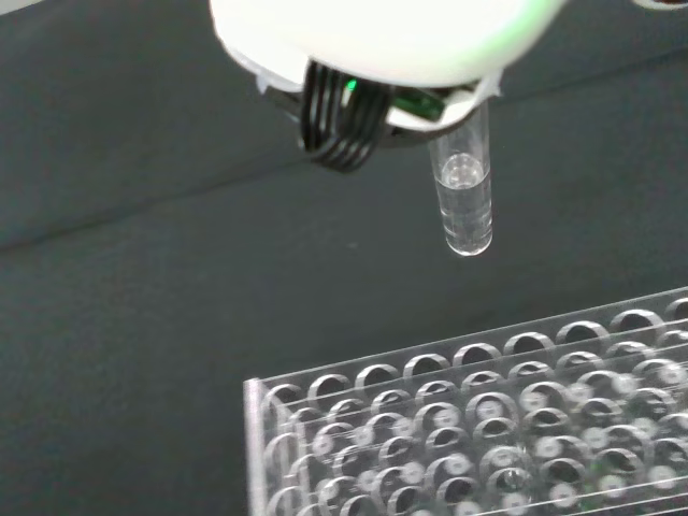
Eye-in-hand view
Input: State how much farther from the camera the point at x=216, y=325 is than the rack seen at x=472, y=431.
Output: That's about 8.1 cm.
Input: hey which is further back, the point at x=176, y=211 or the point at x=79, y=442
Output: It would be the point at x=176, y=211.
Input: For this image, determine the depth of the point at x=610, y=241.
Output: Close to 39.6 cm.
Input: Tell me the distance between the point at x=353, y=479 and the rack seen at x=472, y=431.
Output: That's roughly 7.0 cm.
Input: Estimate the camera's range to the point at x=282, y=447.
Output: Somewhere near 33.3 cm.
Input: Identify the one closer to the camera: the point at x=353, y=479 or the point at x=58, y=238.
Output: The point at x=353, y=479, by the look of it.
